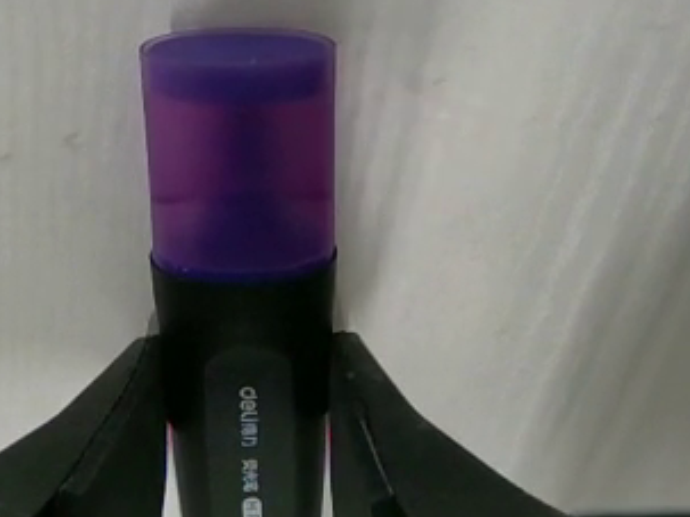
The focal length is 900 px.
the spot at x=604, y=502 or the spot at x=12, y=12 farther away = spot at x=604, y=502
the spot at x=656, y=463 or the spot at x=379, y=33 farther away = spot at x=656, y=463
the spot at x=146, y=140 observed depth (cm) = 13.1
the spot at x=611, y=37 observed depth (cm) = 13.6
